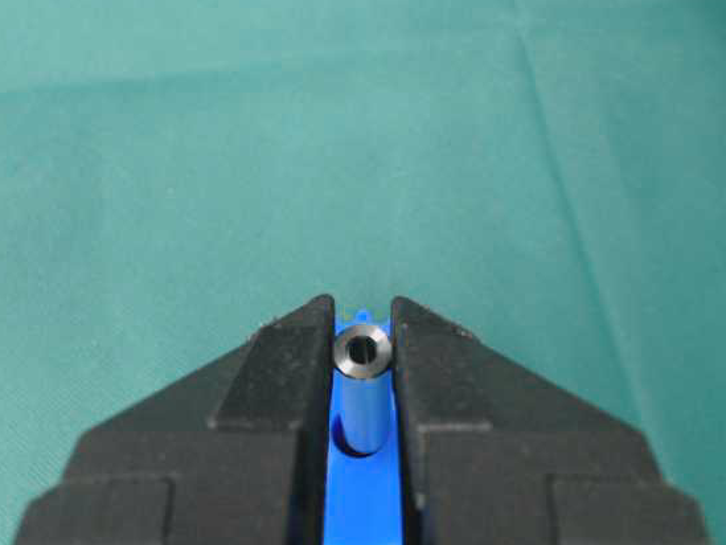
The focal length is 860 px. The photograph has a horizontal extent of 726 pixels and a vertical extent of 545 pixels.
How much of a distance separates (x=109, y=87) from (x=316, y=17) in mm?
84

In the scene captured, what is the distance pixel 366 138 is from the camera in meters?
0.309

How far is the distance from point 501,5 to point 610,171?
0.085 m

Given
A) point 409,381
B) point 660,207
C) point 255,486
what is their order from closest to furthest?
point 255,486, point 409,381, point 660,207

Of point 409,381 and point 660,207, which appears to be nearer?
point 409,381

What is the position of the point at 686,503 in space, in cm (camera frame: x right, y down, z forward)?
(3.1, 2.2, 8.1)

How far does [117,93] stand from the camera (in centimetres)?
32.1

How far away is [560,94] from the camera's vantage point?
317mm

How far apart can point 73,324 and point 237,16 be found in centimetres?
14.0

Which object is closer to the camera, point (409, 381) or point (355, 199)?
point (409, 381)

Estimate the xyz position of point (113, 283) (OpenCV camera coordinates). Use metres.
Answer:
(-0.082, 0.004, 0.282)

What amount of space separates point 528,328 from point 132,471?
0.201 metres

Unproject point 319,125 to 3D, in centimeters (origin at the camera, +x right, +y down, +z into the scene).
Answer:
(-1.6, -5.3, 31.2)

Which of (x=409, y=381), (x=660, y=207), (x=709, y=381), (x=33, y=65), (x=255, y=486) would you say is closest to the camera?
(x=255, y=486)

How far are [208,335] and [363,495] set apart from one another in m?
0.092

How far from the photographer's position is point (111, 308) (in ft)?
0.910

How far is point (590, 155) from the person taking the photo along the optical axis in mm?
303

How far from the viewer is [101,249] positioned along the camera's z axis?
288 mm

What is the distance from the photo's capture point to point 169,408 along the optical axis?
0.326ft

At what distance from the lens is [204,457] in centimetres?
8.8

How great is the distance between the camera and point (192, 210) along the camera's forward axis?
11.62 inches

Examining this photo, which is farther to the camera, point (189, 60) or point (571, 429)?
point (189, 60)

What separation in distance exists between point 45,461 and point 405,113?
0.169 metres
